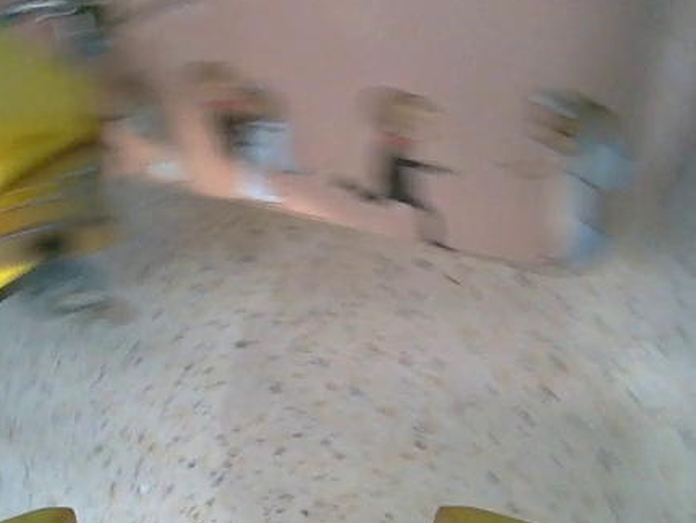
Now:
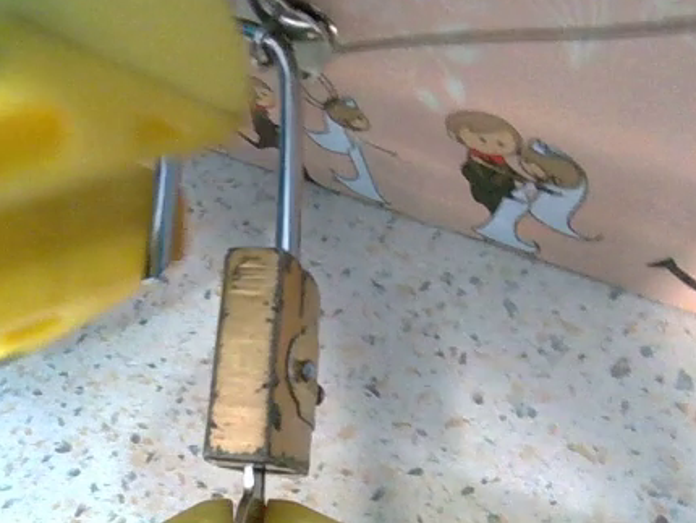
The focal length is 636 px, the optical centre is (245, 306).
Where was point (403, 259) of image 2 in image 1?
[291, 303]
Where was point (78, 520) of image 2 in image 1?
[112, 491]
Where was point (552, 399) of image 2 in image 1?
[371, 382]
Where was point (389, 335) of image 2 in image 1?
[283, 354]
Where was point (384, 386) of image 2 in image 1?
[281, 385]
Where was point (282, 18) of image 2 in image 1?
moved
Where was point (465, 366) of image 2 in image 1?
[325, 368]
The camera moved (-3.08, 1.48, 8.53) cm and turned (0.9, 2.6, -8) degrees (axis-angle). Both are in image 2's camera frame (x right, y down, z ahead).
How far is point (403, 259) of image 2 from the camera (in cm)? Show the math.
In image 1: (291, 303)
Lens distortion: small
Corrected for the turn = (291, 303) rotated by (-0.9, -2.6, 8) degrees = (261, 317)
Disparity in x = 261 - 403 = -142 px
Pixels from centre = 261 - 245 = 16 px
Depth = (focal length * move right - pixels from centre * move ahead) / disparity = (636 * (-3.08) - 16 * 8.53) / (-142) = (-1958.88 - 136.48) / (-142) = -2095.36 / (-142) = 14.8 cm
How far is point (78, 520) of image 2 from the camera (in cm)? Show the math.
In image 1: (112, 491)
Lens distortion: small
Corrected for the turn = (112, 491) rotated by (-0.9, -2.6, 8) degrees = (55, 481)
Disparity in y = 481 - 520 = -39 px
Pixels from centre = 481 - 306 = 175 px
Depth = (focal length * move down - pixels from centre * move ahead) / disparity = (636 * 1.48 - 175 * 8.53) / (-39) = (941.28 - 1492.75) / (-39) = -551.47 / (-39) = 14.1 cm
